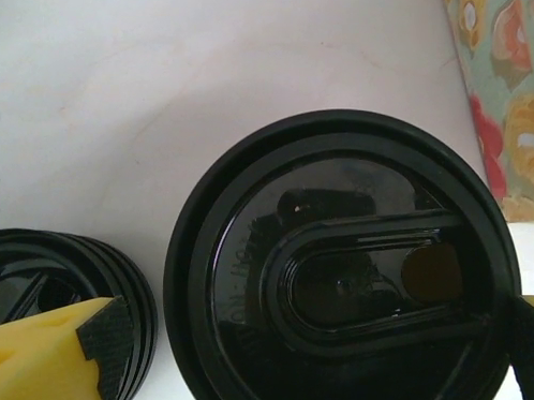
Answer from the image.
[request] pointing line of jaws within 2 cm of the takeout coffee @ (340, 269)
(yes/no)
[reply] yes
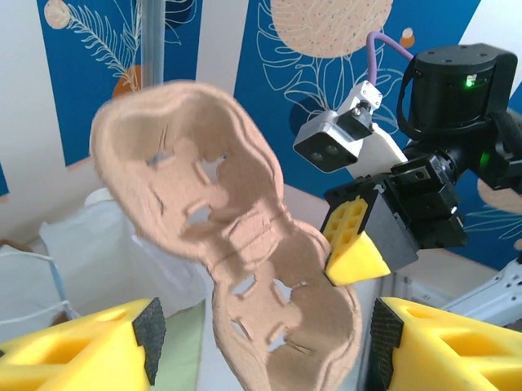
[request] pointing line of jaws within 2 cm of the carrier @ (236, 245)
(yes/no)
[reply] no
